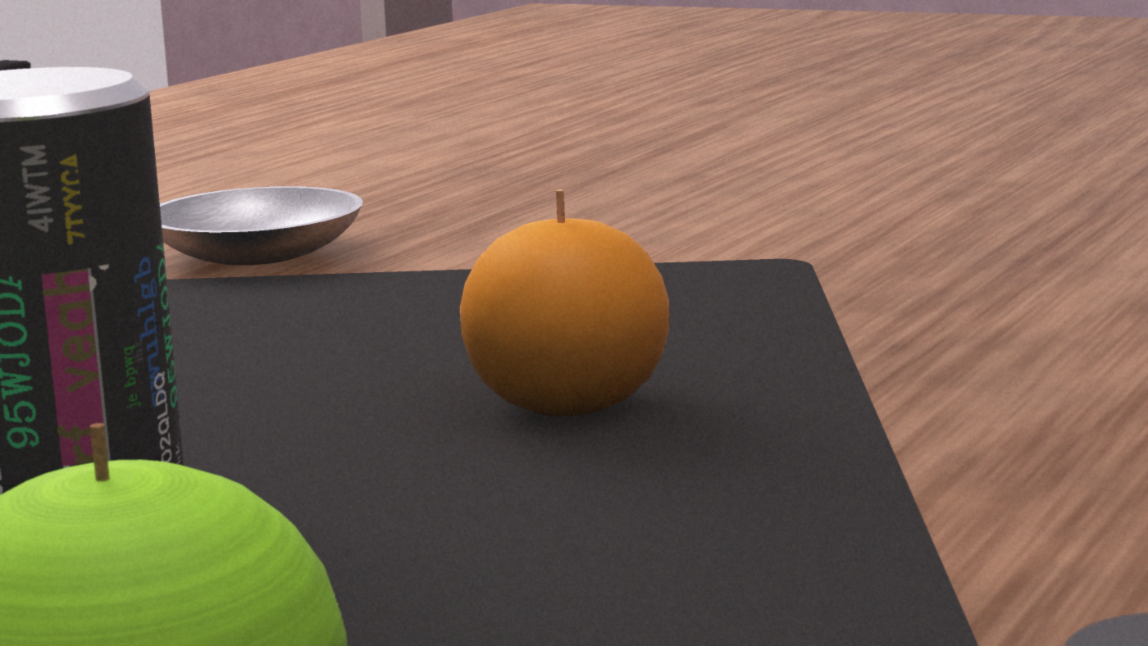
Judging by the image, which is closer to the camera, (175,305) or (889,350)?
(889,350)

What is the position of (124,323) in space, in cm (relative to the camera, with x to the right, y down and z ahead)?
(-11.8, 0.0, 53.5)

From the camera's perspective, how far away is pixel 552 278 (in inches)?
24.09

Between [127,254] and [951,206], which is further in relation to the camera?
[951,206]

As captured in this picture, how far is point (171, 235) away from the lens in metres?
0.84

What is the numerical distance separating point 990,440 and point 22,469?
277 millimetres

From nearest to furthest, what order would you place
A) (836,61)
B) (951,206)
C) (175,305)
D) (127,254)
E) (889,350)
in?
(127,254) < (889,350) < (175,305) < (951,206) < (836,61)

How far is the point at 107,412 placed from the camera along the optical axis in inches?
21.09

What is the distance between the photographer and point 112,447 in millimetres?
539

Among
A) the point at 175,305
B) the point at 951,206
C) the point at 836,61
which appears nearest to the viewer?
the point at 175,305

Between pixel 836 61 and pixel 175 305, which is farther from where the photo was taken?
pixel 836 61

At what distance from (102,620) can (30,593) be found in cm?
1.4

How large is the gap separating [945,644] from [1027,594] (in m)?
0.04

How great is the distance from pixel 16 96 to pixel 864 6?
3.84m

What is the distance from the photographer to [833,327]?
73.2cm

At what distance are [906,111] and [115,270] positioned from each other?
2.366ft

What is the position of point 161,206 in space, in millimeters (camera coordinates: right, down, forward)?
(-179, -50, 886)

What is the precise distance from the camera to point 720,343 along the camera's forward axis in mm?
717

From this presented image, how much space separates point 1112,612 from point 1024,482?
91mm

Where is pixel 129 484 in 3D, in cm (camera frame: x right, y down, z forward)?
(-7.9, 2.9, 36.4)

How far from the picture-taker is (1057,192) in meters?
0.94

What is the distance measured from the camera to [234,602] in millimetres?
349

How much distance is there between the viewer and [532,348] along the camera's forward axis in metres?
0.61
